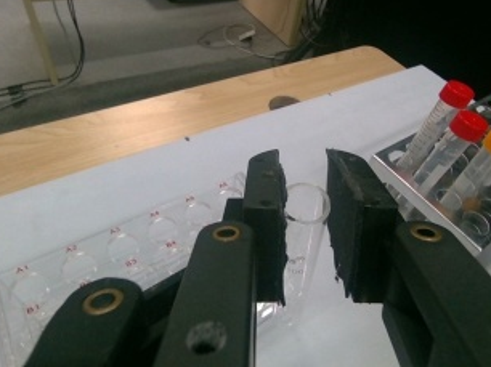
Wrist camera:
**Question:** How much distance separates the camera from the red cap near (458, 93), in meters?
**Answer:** 0.25 m.

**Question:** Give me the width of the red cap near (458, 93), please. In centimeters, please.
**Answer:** 2 cm.

